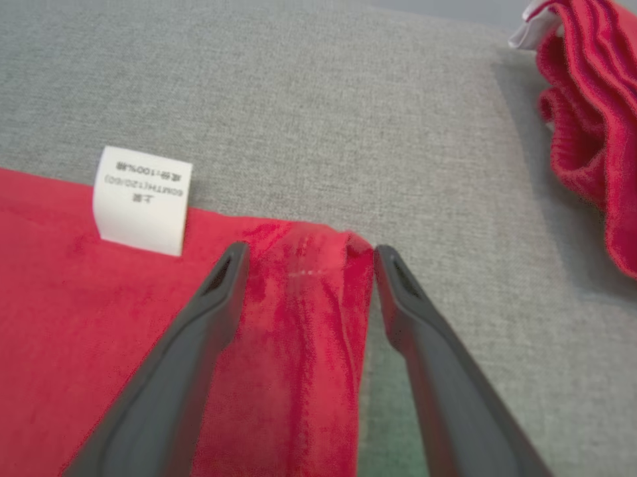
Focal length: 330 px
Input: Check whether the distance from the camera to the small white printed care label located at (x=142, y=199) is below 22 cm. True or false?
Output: true
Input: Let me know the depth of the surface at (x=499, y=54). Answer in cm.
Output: 18.2 cm
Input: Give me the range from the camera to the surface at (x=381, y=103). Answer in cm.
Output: 14.9 cm
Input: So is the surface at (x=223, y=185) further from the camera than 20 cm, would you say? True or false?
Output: false
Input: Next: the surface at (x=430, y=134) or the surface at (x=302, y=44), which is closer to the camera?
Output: the surface at (x=430, y=134)
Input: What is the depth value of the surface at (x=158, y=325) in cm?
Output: 9.3 cm
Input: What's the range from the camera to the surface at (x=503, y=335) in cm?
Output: 10.5 cm
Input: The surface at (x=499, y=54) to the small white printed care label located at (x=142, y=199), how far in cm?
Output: 20.2 cm
